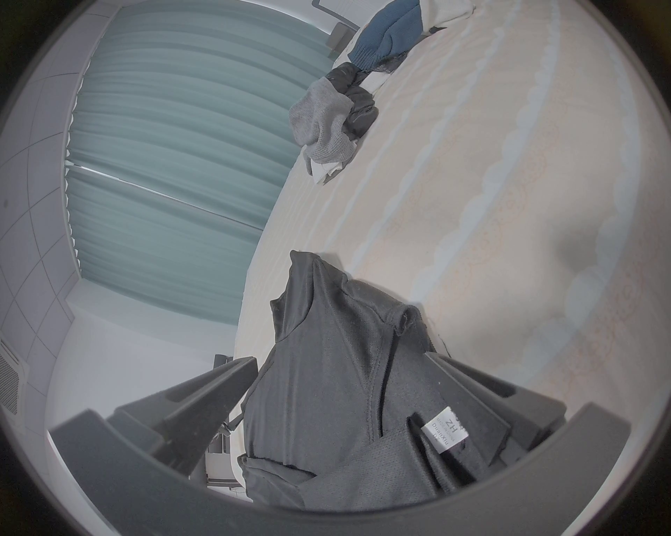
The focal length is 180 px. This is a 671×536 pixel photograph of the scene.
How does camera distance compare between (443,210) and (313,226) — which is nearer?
(443,210)

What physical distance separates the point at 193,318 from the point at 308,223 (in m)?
2.679

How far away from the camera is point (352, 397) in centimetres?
12.8

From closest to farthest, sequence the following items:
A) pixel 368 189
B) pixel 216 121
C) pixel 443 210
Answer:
pixel 443 210 → pixel 368 189 → pixel 216 121

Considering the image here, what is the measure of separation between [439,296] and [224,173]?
1.718 meters

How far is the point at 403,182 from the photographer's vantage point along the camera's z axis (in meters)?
0.156

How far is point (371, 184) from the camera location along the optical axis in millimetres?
203

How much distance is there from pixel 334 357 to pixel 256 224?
1693 millimetres

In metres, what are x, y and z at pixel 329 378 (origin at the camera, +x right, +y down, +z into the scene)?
(-0.005, 0.107, 0.159)

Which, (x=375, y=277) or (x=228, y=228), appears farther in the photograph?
(x=228, y=228)

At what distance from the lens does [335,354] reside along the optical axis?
0.524 ft

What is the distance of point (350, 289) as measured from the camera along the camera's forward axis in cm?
16.4

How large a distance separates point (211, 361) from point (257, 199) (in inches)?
79.62

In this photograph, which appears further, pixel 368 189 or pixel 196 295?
pixel 196 295

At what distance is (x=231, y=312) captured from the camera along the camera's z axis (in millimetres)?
2251

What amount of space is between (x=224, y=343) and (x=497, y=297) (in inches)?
108.98

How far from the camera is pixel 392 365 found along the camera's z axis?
0.110m

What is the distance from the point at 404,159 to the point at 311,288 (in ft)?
0.596

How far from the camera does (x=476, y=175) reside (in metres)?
0.095

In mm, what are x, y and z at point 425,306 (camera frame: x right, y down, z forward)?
(59, 25, 109)

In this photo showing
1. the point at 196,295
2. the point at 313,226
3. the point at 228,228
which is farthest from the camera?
the point at 196,295

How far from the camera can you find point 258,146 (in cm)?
120.0

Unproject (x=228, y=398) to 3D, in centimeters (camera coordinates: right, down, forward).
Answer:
(-4.6, 5.6, 6.1)
